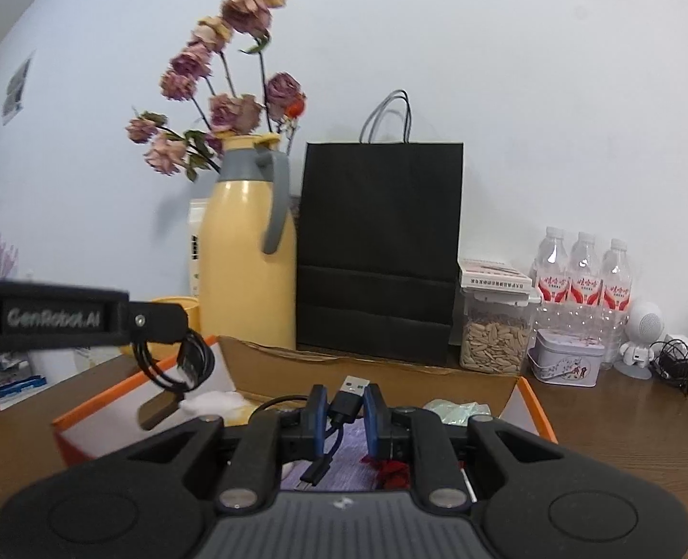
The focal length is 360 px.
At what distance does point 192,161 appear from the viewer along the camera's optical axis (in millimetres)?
535

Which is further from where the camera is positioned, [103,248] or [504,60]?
[103,248]

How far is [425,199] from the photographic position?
0.484m

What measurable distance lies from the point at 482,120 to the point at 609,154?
24.2cm

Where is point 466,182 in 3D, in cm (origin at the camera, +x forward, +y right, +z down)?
(56.7, 20.6, -16.8)

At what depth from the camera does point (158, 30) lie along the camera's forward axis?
28.44 inches

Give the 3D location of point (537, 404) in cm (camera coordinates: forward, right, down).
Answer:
(24.3, 15.5, 9.7)

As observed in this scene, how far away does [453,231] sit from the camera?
1.549ft

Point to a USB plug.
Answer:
(349, 395)

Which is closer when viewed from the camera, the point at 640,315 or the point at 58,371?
the point at 640,315

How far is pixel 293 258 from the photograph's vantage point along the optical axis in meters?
0.478

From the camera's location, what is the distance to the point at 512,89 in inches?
20.13

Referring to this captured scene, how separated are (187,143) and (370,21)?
0.418m

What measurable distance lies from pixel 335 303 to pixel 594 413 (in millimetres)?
409

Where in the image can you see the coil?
(176, 361)

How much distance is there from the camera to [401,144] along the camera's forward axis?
49.2cm

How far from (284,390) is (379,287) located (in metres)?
0.225

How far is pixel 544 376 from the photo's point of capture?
0.435m

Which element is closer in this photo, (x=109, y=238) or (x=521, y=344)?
(x=521, y=344)
